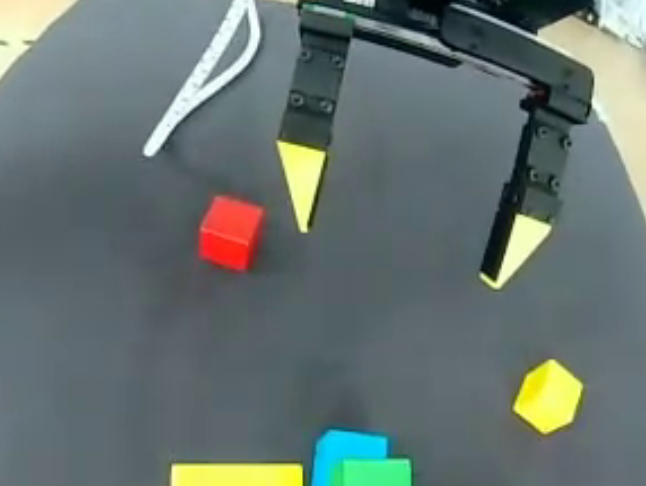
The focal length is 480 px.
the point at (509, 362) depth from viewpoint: 29.9 cm
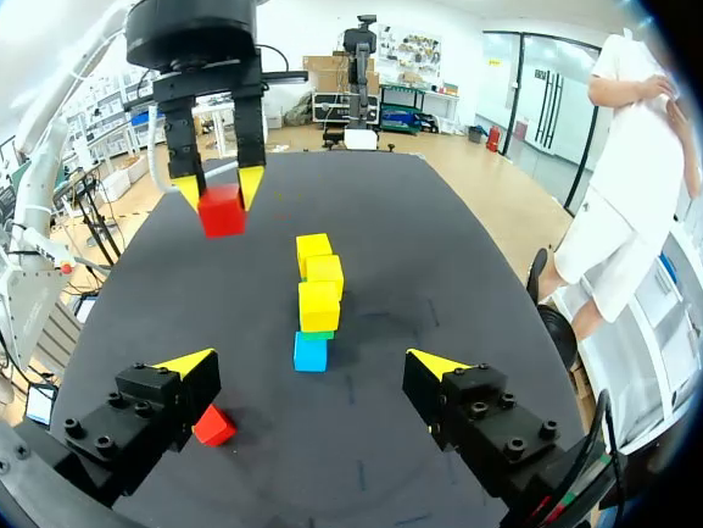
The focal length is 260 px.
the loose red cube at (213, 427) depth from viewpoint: 15.8 cm
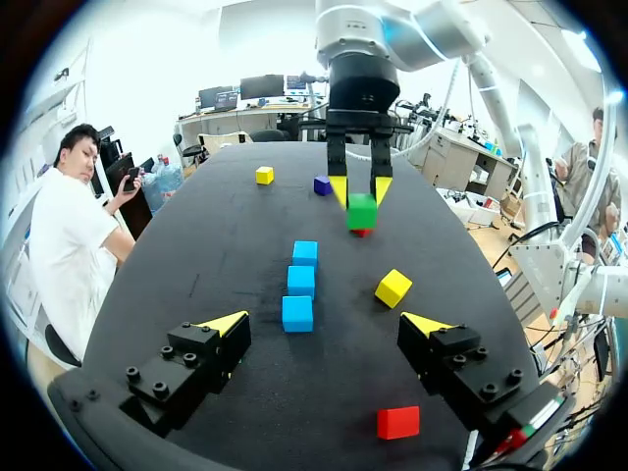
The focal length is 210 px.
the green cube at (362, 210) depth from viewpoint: 21.9 cm
